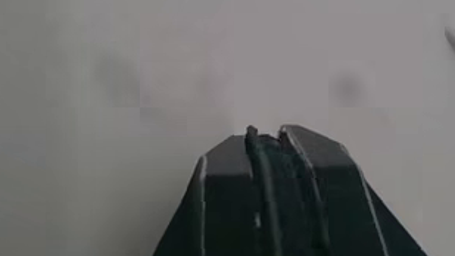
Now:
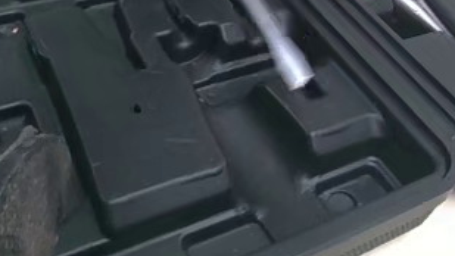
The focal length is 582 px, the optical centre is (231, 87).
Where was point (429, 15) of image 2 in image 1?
out of view
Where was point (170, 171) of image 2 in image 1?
out of view
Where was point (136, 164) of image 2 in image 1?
out of view
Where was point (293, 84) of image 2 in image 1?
out of view
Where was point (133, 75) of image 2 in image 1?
out of view
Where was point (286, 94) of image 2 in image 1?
out of view
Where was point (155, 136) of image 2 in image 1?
out of view
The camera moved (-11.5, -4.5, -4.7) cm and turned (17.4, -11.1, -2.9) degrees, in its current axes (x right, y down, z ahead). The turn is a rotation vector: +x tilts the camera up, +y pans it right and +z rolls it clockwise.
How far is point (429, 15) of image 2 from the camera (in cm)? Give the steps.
In image 1: out of view, so can't triangulate
Depth ≈ 22.7 cm
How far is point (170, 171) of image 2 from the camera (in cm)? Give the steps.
In image 1: out of view, so can't triangulate
Depth ≈ 16.4 cm
